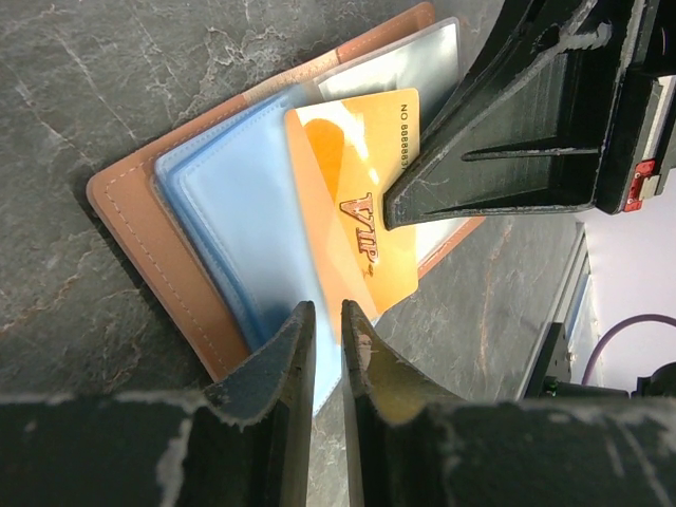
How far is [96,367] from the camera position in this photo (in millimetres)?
105

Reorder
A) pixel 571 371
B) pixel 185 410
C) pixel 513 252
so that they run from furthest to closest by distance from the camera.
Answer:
pixel 571 371, pixel 513 252, pixel 185 410

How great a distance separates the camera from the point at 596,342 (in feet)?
1.999

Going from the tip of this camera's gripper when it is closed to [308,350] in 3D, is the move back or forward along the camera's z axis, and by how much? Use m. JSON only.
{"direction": "back", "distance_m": 0.042}

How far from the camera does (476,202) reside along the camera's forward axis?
183mm

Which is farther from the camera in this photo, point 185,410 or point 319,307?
point 319,307

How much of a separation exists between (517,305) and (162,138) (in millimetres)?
313

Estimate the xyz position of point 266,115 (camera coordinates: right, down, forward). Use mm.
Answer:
(-21, -41, 135)

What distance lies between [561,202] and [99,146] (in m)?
0.162

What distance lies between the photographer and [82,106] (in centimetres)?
10.5

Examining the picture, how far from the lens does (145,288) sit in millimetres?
115

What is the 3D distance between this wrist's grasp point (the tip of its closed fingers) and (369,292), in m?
0.034

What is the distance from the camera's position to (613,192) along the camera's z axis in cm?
16.9

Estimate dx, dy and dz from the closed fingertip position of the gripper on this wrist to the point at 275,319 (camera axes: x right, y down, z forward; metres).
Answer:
(-0.015, 0.001, -0.012)

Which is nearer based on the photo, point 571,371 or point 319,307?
point 319,307

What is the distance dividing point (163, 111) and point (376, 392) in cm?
9.2

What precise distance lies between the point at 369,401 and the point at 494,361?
0.890ft

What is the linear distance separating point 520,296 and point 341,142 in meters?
0.266

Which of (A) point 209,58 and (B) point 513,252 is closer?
(A) point 209,58

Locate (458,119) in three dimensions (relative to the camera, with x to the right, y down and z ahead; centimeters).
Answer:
(4.4, -4.9, 16.7)

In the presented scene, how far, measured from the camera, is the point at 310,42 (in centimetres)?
17.0

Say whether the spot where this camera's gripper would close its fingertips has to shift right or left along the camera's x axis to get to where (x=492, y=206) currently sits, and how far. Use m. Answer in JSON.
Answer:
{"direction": "right", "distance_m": 0.065}

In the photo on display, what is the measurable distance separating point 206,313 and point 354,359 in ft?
0.155

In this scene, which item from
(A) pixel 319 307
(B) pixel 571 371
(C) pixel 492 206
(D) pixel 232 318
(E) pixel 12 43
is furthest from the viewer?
(B) pixel 571 371

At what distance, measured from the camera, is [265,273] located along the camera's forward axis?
5.26 inches

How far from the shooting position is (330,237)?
15.8 centimetres

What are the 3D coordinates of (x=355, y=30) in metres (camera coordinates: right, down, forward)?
(0.007, -0.095, 0.194)
